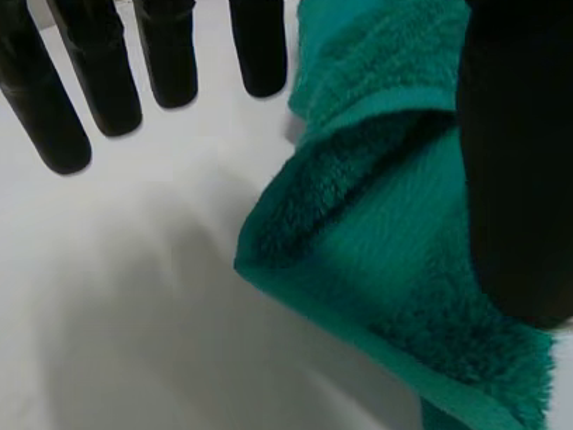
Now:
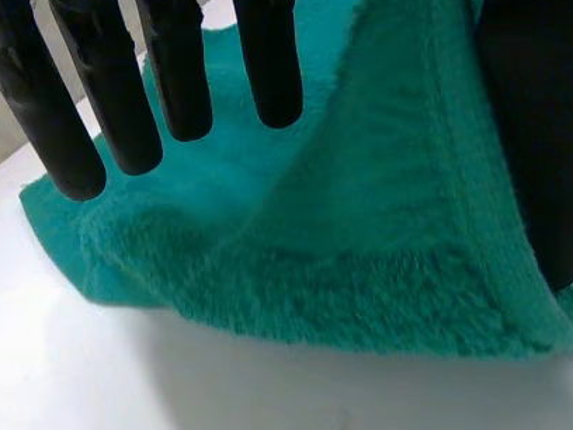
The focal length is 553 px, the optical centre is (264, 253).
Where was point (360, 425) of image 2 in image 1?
[32, 410]
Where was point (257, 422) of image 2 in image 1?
out of view
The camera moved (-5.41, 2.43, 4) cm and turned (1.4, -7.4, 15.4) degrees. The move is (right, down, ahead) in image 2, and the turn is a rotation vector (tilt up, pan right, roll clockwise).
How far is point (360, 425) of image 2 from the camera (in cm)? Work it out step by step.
Same point in image 1: (32, 410)
Lens distortion: small
With the camera's turn undone = (32, 410) rotated by (-1.4, 7.4, -15.4) degrees = (159, 463)
Parallax in x = 159 - 360 = -201 px
Pixels from centre = 159 - 264 = -105 px
Depth = (focal length · move right - pixels from centre · move ahead) / parallax = (553 · (-5.41) - (-105) · 4) / (-201) = (-2991.73 - (-420)) / (-201) = -2571.73 / (-201) = 12.8 cm
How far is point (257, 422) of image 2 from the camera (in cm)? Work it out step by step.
Same point in image 1: out of view, so can't triangulate
Depth ≈ 14.3 cm
